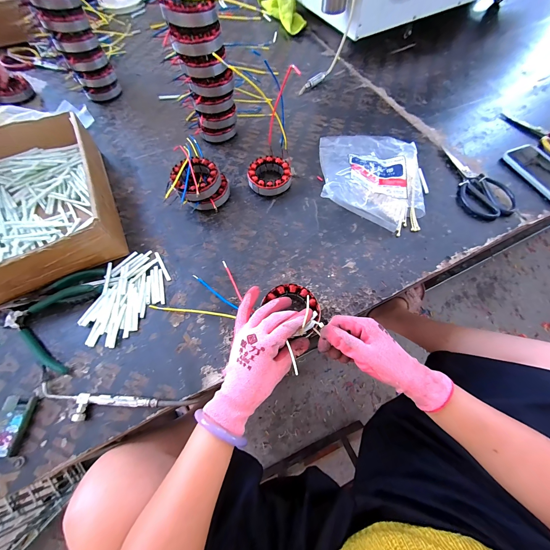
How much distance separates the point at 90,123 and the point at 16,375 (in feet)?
1.836

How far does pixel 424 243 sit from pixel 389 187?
0.408 feet

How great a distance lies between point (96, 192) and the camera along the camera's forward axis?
0.393 metres

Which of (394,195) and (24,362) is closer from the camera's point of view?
(24,362)

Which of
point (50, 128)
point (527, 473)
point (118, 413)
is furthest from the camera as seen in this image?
point (50, 128)

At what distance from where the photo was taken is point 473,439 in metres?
0.273

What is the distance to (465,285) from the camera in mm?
990

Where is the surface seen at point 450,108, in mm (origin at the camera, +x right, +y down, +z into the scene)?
(437, -412, 604)

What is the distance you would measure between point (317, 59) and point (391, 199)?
0.519 meters

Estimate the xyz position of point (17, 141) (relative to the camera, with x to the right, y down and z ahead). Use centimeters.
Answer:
(-52.8, -27.5, 51.1)

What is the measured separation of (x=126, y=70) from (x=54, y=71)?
0.192m

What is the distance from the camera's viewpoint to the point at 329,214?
472 millimetres

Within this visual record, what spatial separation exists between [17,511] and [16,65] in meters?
1.107

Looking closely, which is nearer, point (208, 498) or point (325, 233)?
point (208, 498)

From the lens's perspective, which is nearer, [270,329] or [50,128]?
[270,329]

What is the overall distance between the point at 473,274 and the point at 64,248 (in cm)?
128.8

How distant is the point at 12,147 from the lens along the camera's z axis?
50.7 centimetres

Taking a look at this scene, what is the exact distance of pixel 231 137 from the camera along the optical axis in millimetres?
571

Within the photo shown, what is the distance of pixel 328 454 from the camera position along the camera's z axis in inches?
30.18

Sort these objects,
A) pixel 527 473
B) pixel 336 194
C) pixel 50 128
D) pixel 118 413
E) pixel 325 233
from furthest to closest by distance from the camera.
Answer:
pixel 50 128, pixel 325 233, pixel 336 194, pixel 118 413, pixel 527 473

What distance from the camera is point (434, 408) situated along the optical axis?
27.5 cm

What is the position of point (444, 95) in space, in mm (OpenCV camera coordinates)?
(438, -461, 626)

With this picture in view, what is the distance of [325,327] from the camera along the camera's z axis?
0.304 metres
